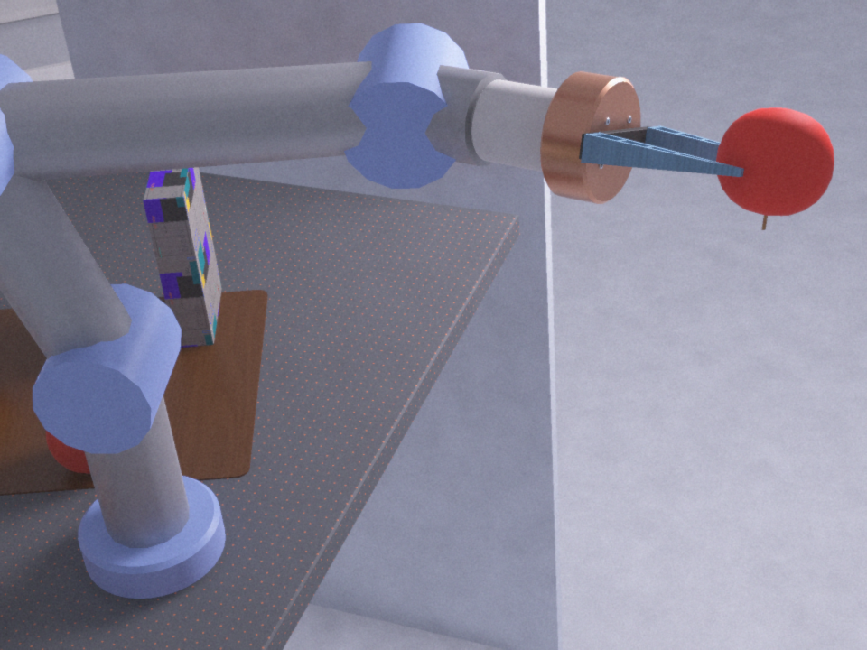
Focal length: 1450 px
<question>what is distance of the box seen at <184, 252> to the camera
(Unit: metres)</question>
<answer>About 1.32 m</answer>
<question>Can you tell how much farther the camera is from pixel <681, 616> than from pixel <453, 168>, in metres?</question>
<answer>About 0.49 m</answer>
<question>How far does pixel <802, 204> lie from the point of view of this shot, in metres?</question>
<answer>About 0.89 m</answer>
<question>what depth is pixel <375, 300> at
(Unit: metres)</question>
<answer>About 1.43 m</answer>
<question>camera to pixel <662, 73> distance pls
(Unit: metres)</question>
<answer>About 3.46 m</answer>
